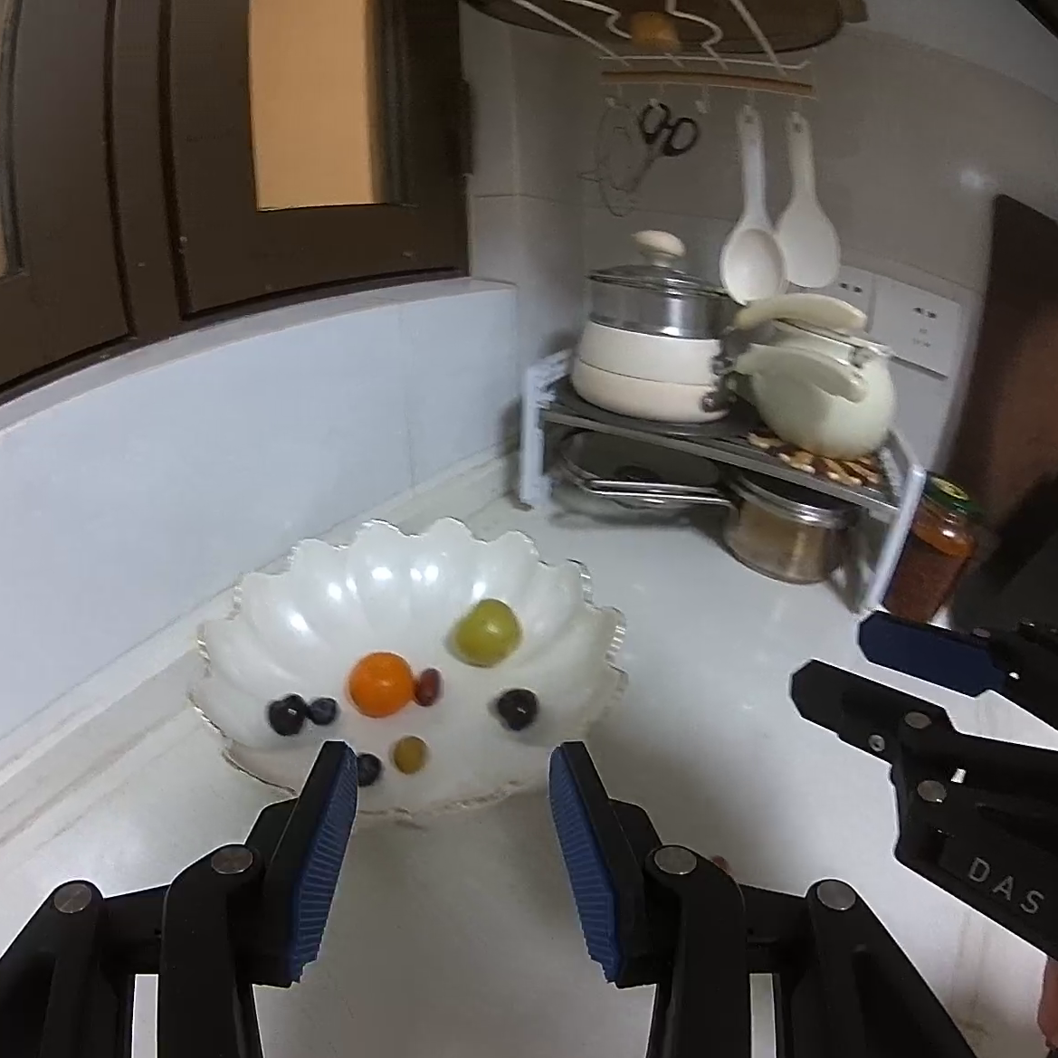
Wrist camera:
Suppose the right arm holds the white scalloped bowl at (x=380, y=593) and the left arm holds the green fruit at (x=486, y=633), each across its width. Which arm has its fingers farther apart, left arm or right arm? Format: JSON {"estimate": "right arm"}
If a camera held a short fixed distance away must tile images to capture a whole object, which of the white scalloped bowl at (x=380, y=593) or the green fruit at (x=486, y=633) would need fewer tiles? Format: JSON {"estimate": "the green fruit"}
